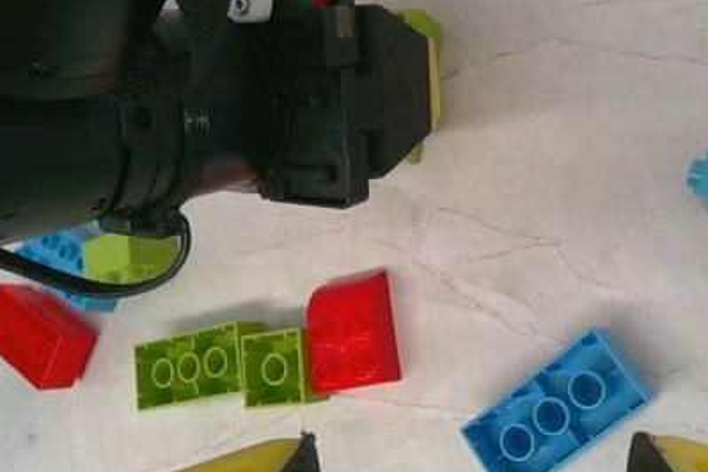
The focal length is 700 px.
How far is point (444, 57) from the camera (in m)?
0.309
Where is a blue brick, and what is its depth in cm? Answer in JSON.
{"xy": [52, 251], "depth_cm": 36.9}
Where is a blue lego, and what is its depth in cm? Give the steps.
Position in the image: (588, 389)
Endpoints: (485, 465), (628, 360)
Span in the image = √((628 − 485)² + (465 − 360)²) = 177 px
Real span ≈ 6.5 cm
Distance from the camera = focal length × real span ÷ span in the image = 700 × 6.5 ÷ 177 = 25.7 cm
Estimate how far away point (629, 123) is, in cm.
27.1
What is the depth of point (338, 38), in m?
0.202
